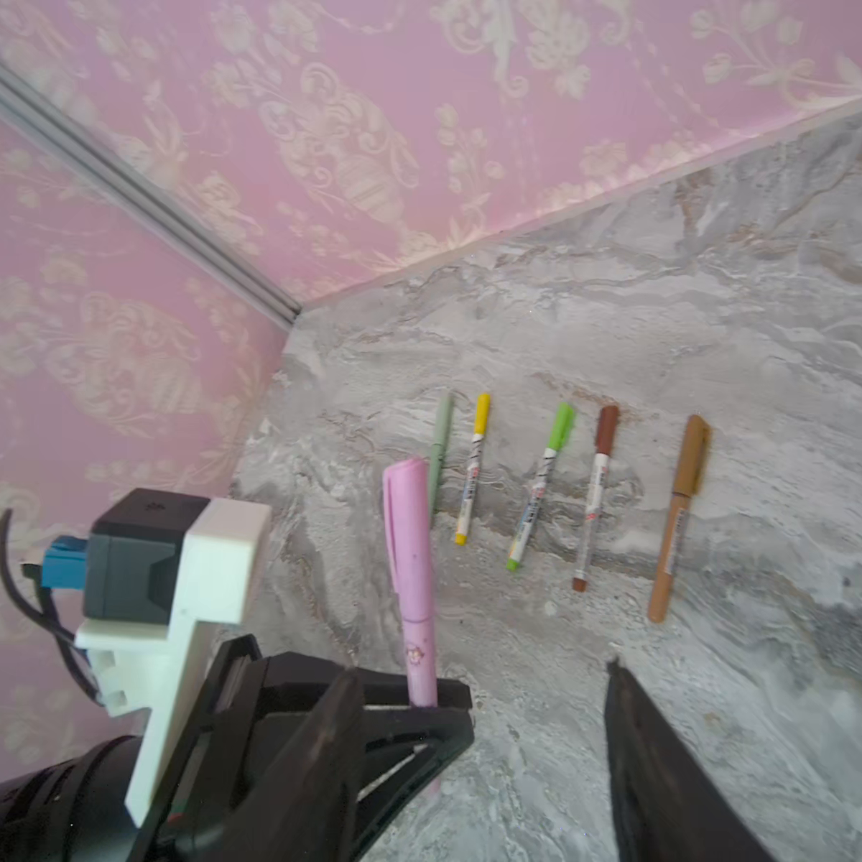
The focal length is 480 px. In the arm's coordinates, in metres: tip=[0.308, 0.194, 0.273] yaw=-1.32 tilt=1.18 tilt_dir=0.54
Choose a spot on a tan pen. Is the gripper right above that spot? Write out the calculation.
Tan pen: pixel (698, 432)
Where the gripper would land: (731, 755)
Error right in the image ~ 0.033 m (as if seen from straight overhead; perspective puts the point's pixel left of the landing spot)
Error up in the image ~ 0.181 m
Image right, in the arm's axes = (cos(yaw), sin(yaw)) = (cos(-1.32), sin(-1.32)) = (0.248, -0.969)
Image up, in the arm's axes = (-sin(yaw), cos(yaw)) = (0.969, 0.248)
Move = error right * image right + error up * image up = 0.033 * (0.248, -0.969) + 0.181 * (0.969, 0.248) = (0.184, 0.013) m
Target = tip + move = (0.308, 0.194) + (0.184, 0.013) = (0.492, 0.207) m
Distance to move = sqrt(0.184**2 + 0.013**2) = 0.184 m
Lined up (within 0.02 m)? 0.184 >= 0.02, so no
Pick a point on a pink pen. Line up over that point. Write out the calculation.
Pink pen: pixel (406, 477)
Where the gripper would land: (731, 755)
Error right in the image ~ -0.043 m
Error up in the image ~ 0.070 m
Image right, in the arm's axes = (cos(yaw), sin(yaw)) = (cos(-1.32), sin(-1.32)) = (0.248, -0.969)
Image up, in the arm's axes = (-sin(yaw), cos(yaw)) = (0.969, 0.248)
Move = error right * image right + error up * image up = -0.043 * (0.248, -0.969) + 0.070 * (0.969, 0.248) = (0.057, 0.059) m
Target = tip + move = (0.308, 0.194) + (0.057, 0.059) = (0.365, 0.253) m
Distance to move = sqrt(0.057**2 + 0.059**2) = 0.082 m
Lined up before the move (within 0.02 m)? 0.082 >= 0.02, so no
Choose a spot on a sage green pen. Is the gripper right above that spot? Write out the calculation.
Sage green pen: pixel (444, 405)
Where the gripper would land: (731, 755)
Error right in the image ~ -0.195 m
Error up in the image ~ 0.298 m
Image right, in the arm's axes = (cos(yaw), sin(yaw)) = (cos(-1.32), sin(-1.32)) = (0.248, -0.969)
Image up, in the arm's axes = (-sin(yaw), cos(yaw)) = (0.969, 0.248)
Move = error right * image right + error up * image up = -0.195 * (0.248, -0.969) + 0.298 * (0.969, 0.248) = (0.240, 0.263) m
Target = tip + move = (0.308, 0.194) + (0.240, 0.263) = (0.548, 0.457) m
Distance to move = sqrt(0.240**2 + 0.263**2) = 0.356 m
Lined up (within 0.02 m)? 0.356 >= 0.02, so no
